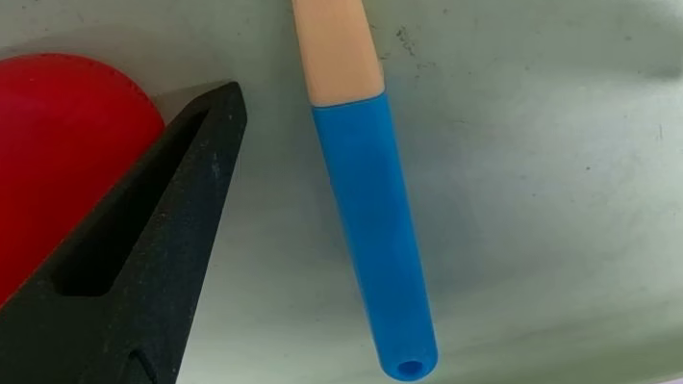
**Farther one, the surface at (567, 61) or the surface at (324, 305)?**
Probably the surface at (324, 305).

**For the log: distance between the surface at (615, 22) and the surface at (487, 343) (inches)?**
That's roughly 3.9 inches.

**Find the depth of the surface at (352, 186). Measure in inches.**
It's 4.8 inches away.

**Could you estimate how far the surface at (487, 343) is from the camera (inches)?**
Roughly 7.0 inches from the viewpoint.

**Could you check if the surface at (363, 170) is closer to the camera than 3 inches? (yes/no)**
no

**What is the distance between the surface at (352, 186) and the surface at (457, 87), measured point to point (inches)?**
Just about 1.2 inches.

